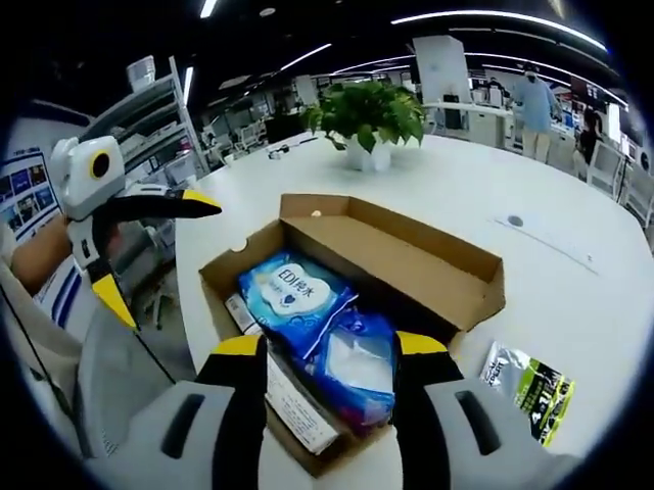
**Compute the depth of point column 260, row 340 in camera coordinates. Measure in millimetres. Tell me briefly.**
Measured from the camera, point column 260, row 340 is 96 millimetres away.

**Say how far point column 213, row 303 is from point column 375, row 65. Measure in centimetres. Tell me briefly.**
Point column 213, row 303 and point column 375, row 65 sit about 679.0 centimetres from each other.

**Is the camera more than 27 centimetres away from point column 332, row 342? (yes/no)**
no

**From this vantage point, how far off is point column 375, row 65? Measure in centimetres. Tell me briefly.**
Looking through the camera, point column 375, row 65 is about 450.4 centimetres away.

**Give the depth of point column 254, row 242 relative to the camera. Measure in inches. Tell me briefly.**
From where the picture was taken, point column 254, row 242 is about 12.3 inches away.

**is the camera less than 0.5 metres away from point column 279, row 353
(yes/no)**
yes

